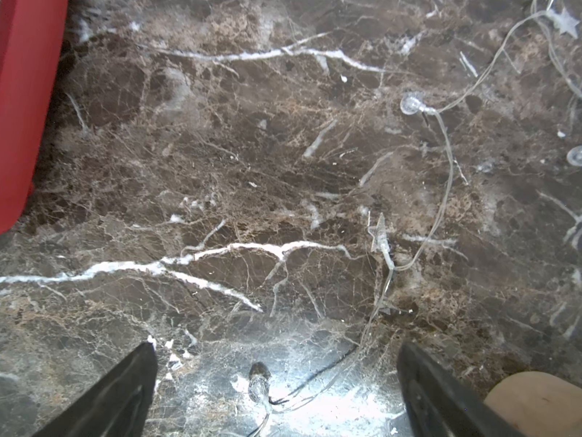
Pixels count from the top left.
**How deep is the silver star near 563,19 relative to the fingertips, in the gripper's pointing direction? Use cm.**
22.6

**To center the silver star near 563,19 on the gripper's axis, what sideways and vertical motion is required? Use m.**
0.276 right, 0.142 up

